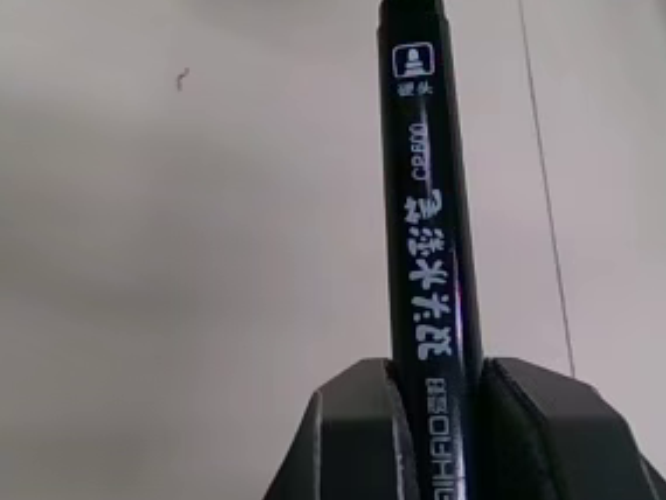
Estimate, in the real 3D scene, the distance from the marker at <428, 267> to pixel <403, 269>. Answer in a sentence. -> A string stretched from the marker at <428, 267> to pixel <403, 269> would measure 0.3 cm.
Which of the two, the marker at <428, 267> or pixel <557, 447>, is further from the camera? Answer in a sentence. -> Between the marker at <428, 267> and pixel <557, 447>, the one lying at greater depth is the marker at <428, 267>.
Out of pixel <64, 195> and pixel <391, 33>, which is closer in? Answer in a sentence. -> Between pixel <391, 33> and pixel <64, 195>, the nearer to the camera turns out to be pixel <391, 33>.
So how far away from us is pixel <19, 363> in this picture? Answer in a sentence. -> Pixel <19, 363> appears at a camera distance of 17.7 cm.
